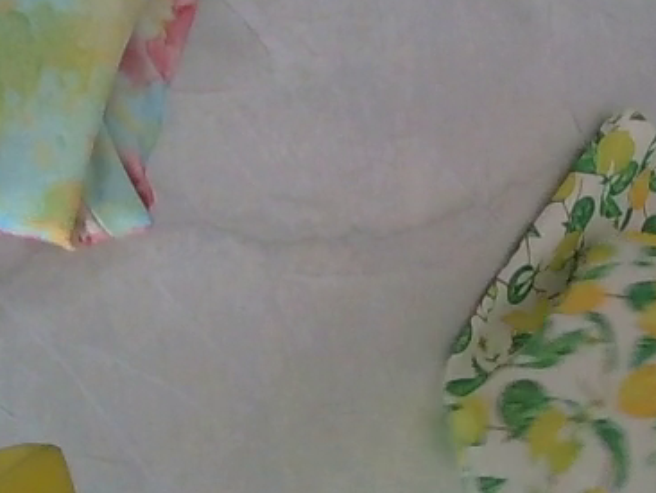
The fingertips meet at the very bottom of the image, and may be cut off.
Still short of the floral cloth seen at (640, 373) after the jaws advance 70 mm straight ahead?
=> Yes
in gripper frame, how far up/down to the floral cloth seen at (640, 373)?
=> Down: 95 mm
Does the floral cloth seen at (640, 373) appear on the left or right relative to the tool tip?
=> Right
